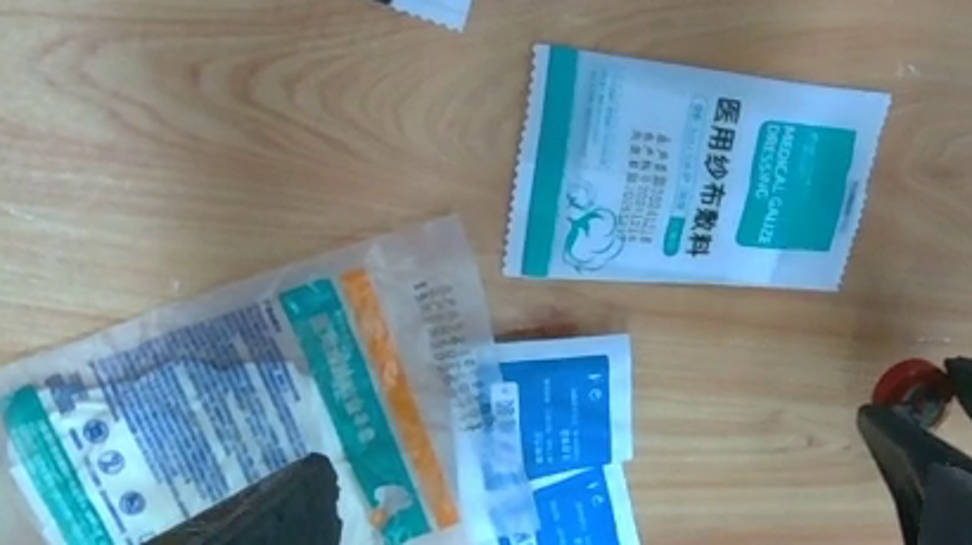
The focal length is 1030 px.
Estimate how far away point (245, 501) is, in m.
0.122
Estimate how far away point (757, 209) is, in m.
0.286
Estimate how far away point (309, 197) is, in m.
0.245
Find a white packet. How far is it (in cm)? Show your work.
Location: (693, 167)
Opposite edges: (680, 284), (712, 73)
Size in the image = sqrt((712 - 680)**2 + (284 - 73)**2) = 213 px
Physical size ~ 5.8 cm
Depth = focal length * physical size / size in the image = 1030 * 5.8 / 213 = 28.0 cm
